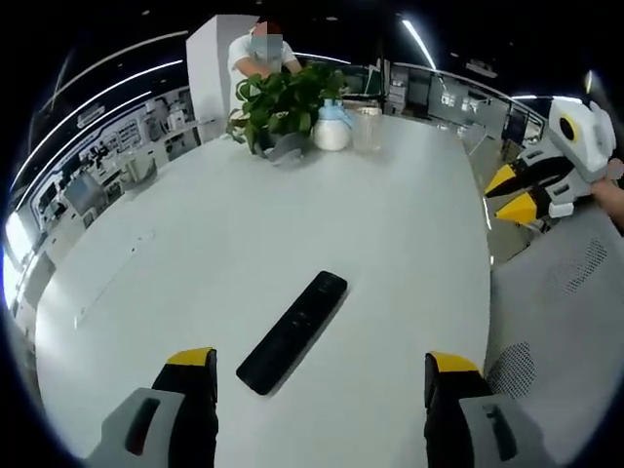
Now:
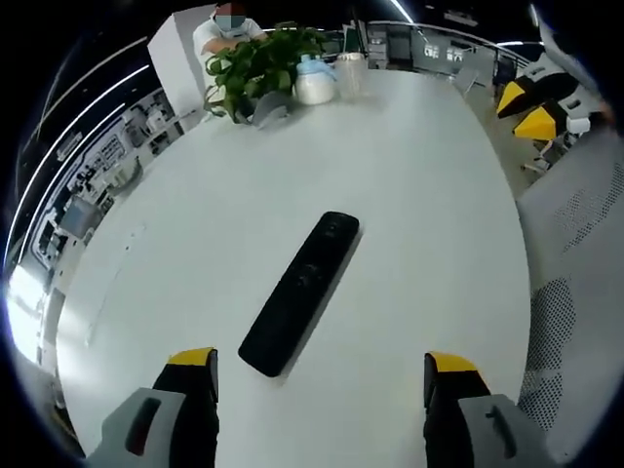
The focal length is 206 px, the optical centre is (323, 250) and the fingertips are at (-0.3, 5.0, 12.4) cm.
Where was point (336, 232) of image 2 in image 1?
[328, 289]
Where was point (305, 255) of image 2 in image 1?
[300, 305]
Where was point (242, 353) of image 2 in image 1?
[239, 373]
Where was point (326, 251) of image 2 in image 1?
[317, 304]
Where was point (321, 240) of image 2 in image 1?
[314, 294]
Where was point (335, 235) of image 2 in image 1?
[327, 291]
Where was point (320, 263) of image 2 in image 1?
[309, 313]
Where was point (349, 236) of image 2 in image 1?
[338, 293]
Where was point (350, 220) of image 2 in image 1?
[340, 281]
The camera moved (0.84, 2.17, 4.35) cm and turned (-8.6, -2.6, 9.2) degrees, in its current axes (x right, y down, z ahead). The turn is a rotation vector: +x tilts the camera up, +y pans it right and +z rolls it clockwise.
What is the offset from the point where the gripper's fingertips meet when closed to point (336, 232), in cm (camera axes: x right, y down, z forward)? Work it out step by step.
Match in image 1: (328, 289)
Lens distortion: small
With the camera's turn undone = (328, 289) rotated by (8.6, 2.6, -9.2) degrees = (341, 256)
Parallax in y = 256 - 232 = 24 px
Pixels from centre = 256 - 250 = 6 px
Depth = (focal length * move down - pixels from centre * move ahead) / parallax = (206 * 2.17 - 6 * 4.35) / 24 = (447.02 - 26.1) / 24 = 420.92 / 24 = 17.5 cm
Right of the camera = (x - centre x) * depth / focal length = (336 - 323) * 17.5 / 206 = 1.1 cm
Down from the camera = (y - centre y) * depth / focal length = (232 - 250) * 17.5 / 206 = -1.5 cm
Offset = (right, down, depth) - fingertips = (1.1, -1.5, 17.5) - (-0.3, 5.0, 12.4) = (1.4, -6.5, 5.1) cm
Between the fingers? no
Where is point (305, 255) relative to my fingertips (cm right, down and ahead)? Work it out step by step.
Match in image 1: (300, 305)
Lens distortion: small
With the camera's turn undone = (300, 305) rotated by (8.6, 2.6, -9.2) degrees = (316, 275)
Parallax in y = 275 - 255 = 20 px
Pixels from centre = 275 - 250 = 25 px
Depth = (focal length * move down - pixels from centre * move ahead) / parallax = (206 * 2.17 - 25 * 4.35) / 20 = (447.02 - 108.75) / 20 = 338.27 / 20 = 16.9 cm
Right of the camera = (x - centre x) * depth / focal length = (305 - 323) * 16.9 / 206 = -1.5 cm
Down from the camera = (y - centre y) * depth / focal length = (255 - 250) * 16.9 / 206 = 0.4 cm
Offset = (right, down, depth) - fingertips = (-1.5, 0.4, 16.9) - (-0.3, 5.0, 12.4) = (-1.2, -4.6, 4.5) cm
Between the fingers? no
